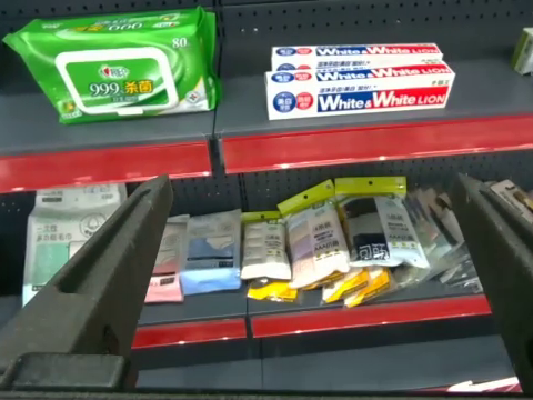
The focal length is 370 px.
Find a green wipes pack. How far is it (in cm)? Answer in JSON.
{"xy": [116, 65], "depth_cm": 38.5}
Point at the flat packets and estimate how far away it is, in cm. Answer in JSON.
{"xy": [314, 239], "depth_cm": 74.6}
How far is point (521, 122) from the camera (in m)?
0.429
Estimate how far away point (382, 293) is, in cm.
69.5
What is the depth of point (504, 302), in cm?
9.7
